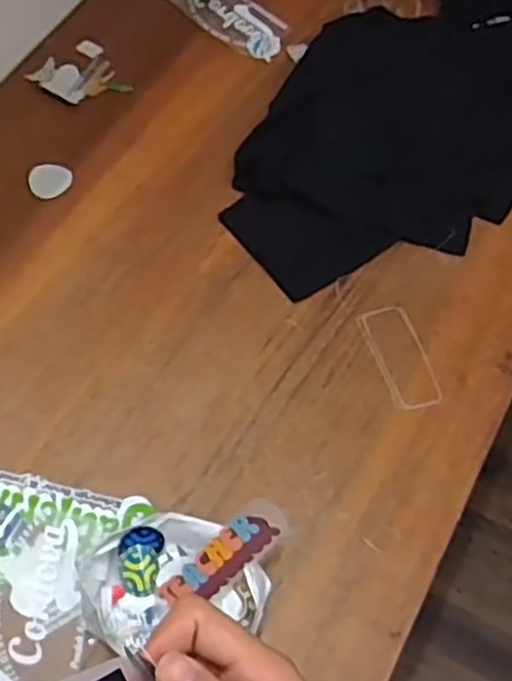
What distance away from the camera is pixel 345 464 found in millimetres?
899

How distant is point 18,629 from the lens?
2.505 ft

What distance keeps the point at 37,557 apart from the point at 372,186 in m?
0.696

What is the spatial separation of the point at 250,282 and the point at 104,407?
0.891 feet

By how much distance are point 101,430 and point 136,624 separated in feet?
0.810

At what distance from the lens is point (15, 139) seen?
1.152 meters

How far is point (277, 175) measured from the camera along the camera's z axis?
113.1 cm

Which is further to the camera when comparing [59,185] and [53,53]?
[53,53]

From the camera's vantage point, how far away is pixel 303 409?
935 mm

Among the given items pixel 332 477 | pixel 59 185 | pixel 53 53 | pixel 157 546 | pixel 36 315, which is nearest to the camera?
pixel 157 546

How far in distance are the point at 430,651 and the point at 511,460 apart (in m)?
0.505

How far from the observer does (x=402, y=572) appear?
0.839 metres

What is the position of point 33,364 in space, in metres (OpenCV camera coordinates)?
(-0.286, 0.034, 0.945)

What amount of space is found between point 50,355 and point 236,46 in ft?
2.152

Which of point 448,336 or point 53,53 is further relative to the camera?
point 53,53

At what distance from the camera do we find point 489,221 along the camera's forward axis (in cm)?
112.8

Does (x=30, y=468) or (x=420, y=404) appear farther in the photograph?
(x=420, y=404)

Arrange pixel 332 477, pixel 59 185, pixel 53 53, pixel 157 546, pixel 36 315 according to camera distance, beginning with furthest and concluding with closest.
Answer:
pixel 53 53, pixel 59 185, pixel 36 315, pixel 332 477, pixel 157 546

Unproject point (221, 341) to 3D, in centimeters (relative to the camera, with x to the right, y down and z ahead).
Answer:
(-4.7, 0.5, 98.6)

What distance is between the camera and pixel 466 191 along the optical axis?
1.152 m

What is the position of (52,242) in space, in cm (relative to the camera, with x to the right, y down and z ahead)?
(-28.8, -13.2, 106.0)

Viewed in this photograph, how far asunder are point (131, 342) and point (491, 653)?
43.98 inches

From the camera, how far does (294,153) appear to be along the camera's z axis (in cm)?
114.8
